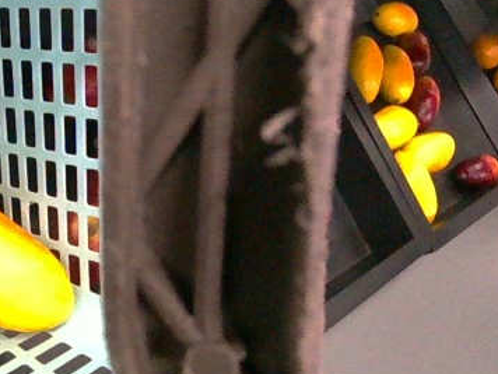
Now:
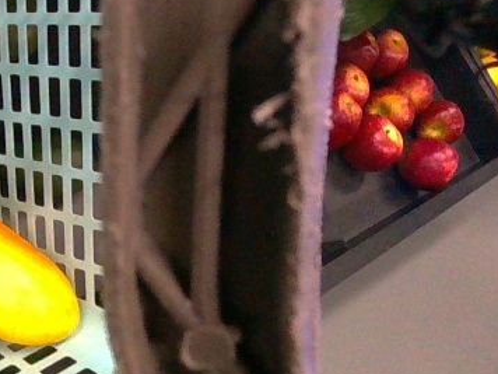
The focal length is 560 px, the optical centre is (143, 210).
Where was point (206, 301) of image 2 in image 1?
moved
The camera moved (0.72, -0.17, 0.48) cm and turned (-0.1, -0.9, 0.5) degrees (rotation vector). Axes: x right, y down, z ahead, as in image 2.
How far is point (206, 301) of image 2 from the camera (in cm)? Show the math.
In image 1: it moved, so can't triangulate
Depth by eye ≈ 6.0 cm
